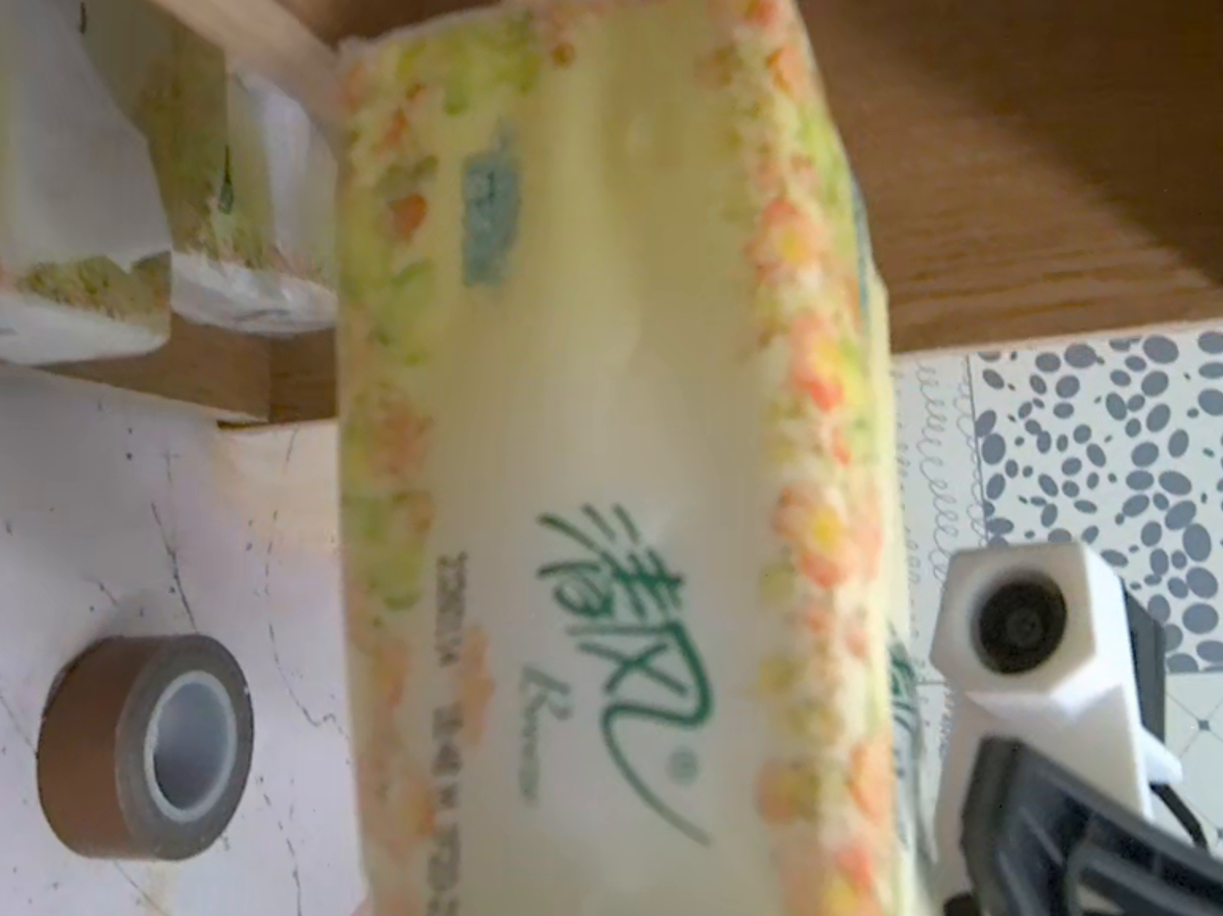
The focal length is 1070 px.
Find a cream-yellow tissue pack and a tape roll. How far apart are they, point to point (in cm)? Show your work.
Cream-yellow tissue pack: at (617, 495), depth ≈ 7.2 cm
Tape roll: at (151, 700), depth ≈ 28.5 cm
Difference across the image ≈ 14.1 cm
Depth difference = 28.5 - 7.2 = 21.3 cm
Distance = sqrt(difference across the image^2 + depth difference^2) = sqrt(14.1^2 + 21.3^2) = 25.5 cm
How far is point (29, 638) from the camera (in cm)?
28.0
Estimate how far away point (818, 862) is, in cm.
6.7
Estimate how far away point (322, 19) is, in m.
0.114
